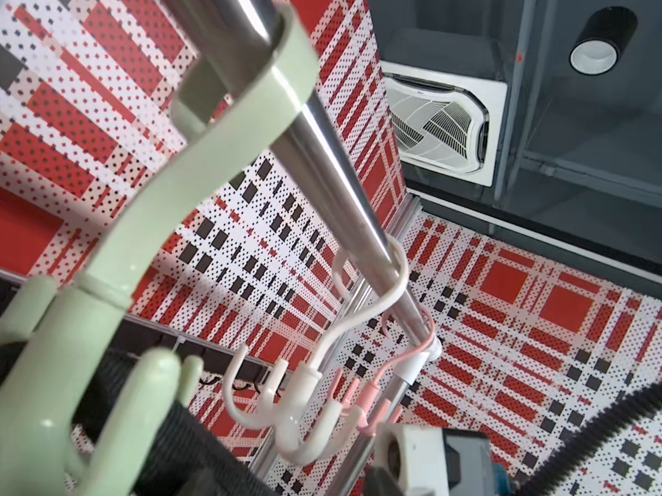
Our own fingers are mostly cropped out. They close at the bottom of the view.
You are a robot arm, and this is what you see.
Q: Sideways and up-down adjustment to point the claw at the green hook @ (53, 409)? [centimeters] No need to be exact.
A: left: 5 and up: 3
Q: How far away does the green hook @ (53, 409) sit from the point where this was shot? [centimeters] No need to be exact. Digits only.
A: 8
